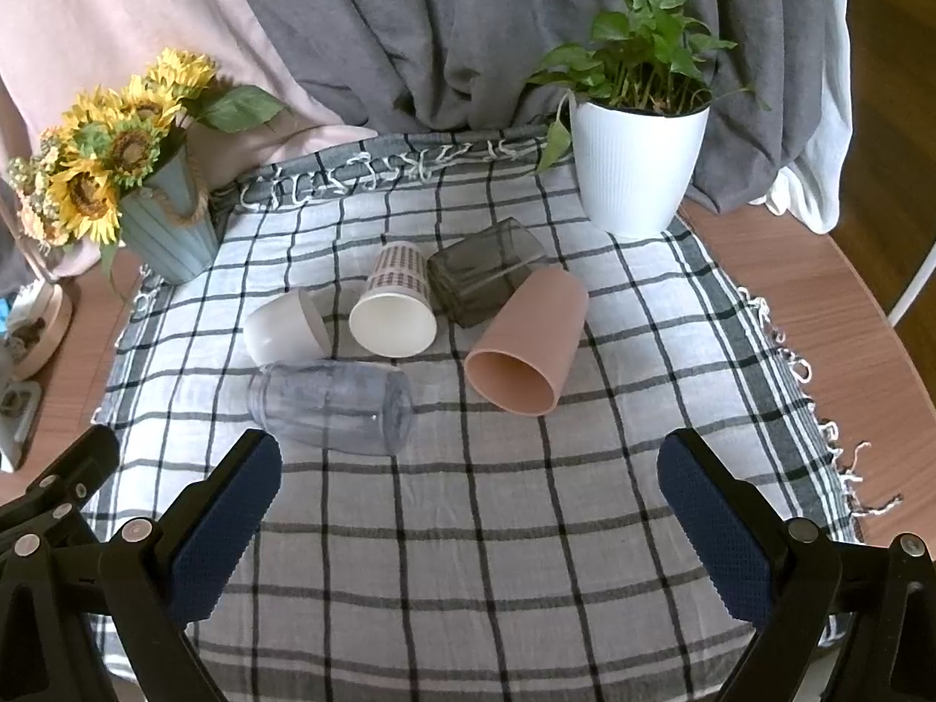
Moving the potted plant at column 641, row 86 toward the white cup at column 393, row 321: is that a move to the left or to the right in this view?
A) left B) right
A

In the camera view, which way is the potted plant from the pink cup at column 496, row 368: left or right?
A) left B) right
B

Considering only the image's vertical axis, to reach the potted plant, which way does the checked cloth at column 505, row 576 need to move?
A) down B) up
B

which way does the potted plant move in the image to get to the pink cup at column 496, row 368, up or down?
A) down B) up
A

